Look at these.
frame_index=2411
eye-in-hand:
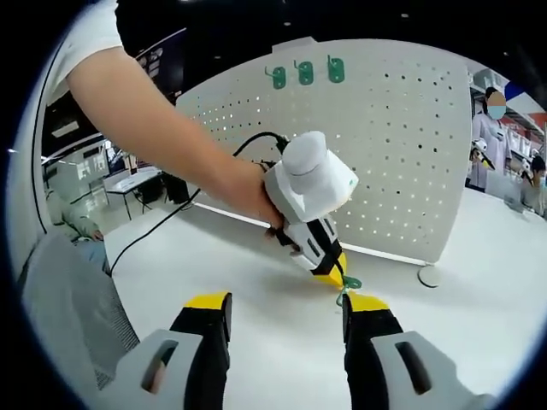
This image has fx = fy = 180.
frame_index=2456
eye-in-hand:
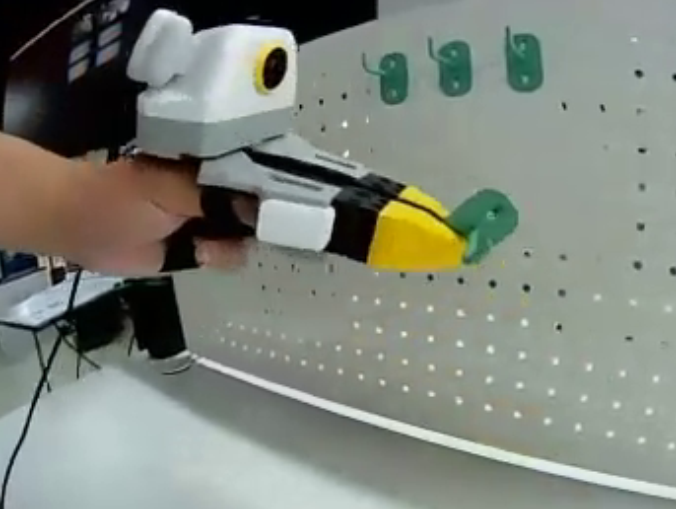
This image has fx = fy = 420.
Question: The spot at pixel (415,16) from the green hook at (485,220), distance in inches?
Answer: 8.4 in

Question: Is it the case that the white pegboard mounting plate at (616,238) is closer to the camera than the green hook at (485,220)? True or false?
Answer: false

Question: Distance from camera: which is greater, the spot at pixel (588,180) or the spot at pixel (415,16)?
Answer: the spot at pixel (415,16)

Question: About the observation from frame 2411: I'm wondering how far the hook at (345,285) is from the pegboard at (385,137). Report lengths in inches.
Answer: 8.8 in

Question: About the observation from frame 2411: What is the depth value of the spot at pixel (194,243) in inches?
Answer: 14.6 in

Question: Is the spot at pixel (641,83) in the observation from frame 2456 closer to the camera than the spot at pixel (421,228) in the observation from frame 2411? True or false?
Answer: true

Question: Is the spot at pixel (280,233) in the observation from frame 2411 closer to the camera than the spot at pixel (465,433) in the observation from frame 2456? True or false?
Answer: true

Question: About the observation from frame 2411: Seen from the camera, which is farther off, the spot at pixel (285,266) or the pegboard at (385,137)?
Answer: the spot at pixel (285,266)

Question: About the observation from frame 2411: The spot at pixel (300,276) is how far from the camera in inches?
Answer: 10.9 in

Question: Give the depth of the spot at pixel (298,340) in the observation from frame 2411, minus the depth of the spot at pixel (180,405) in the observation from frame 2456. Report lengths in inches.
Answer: -11.6 in

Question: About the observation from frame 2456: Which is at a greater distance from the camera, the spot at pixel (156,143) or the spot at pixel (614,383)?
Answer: the spot at pixel (614,383)

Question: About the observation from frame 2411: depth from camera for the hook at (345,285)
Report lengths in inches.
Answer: 9.1 in

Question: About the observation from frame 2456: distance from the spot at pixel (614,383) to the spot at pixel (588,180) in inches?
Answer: 5.7 in

